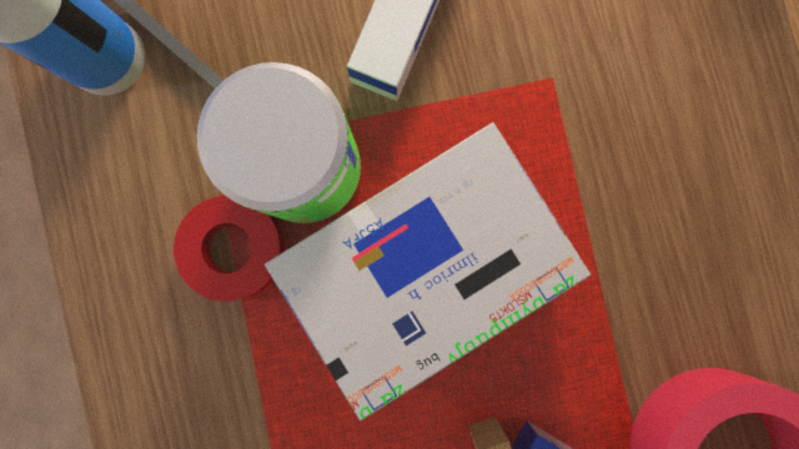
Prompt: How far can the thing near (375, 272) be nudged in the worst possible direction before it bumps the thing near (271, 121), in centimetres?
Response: 1.2

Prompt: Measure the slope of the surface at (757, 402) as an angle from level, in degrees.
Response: 0

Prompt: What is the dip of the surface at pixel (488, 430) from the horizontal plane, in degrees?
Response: 90

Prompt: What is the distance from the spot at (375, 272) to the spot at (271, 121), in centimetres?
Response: 9.2

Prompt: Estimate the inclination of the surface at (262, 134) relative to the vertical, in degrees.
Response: 90

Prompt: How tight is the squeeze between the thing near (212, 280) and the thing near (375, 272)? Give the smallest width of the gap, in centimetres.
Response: 0.6

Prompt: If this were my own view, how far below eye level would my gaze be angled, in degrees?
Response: 87

